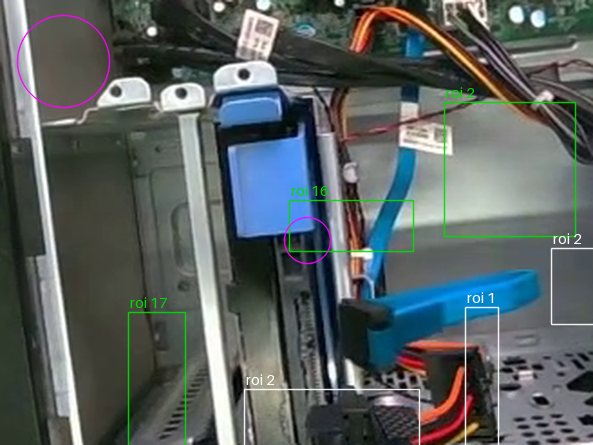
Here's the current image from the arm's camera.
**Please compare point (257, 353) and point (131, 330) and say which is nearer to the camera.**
point (257, 353)

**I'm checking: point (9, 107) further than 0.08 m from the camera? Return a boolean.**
true

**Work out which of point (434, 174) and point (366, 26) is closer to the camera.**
point (366, 26)

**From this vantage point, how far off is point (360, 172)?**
0.356 m

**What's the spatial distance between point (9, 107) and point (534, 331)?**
0.273 m

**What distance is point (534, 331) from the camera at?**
0.360 m

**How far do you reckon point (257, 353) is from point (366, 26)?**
0.151 m

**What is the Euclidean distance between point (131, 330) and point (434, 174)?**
0.162 m

